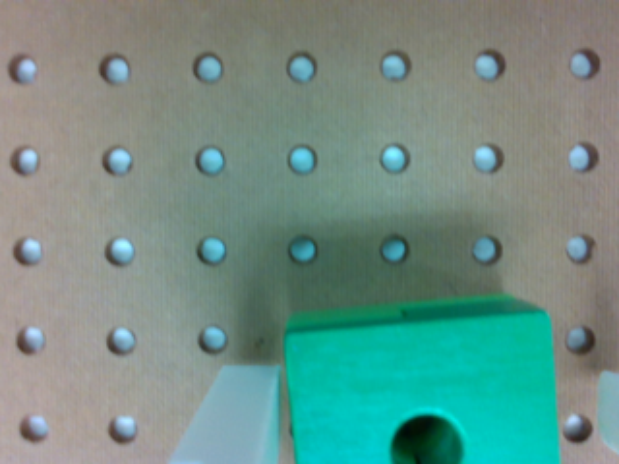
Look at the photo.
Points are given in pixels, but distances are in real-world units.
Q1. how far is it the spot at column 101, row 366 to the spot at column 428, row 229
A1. 0.097m.

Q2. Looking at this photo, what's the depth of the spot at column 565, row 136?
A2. 0.160m.

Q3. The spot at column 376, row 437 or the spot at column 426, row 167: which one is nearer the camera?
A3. The spot at column 376, row 437.

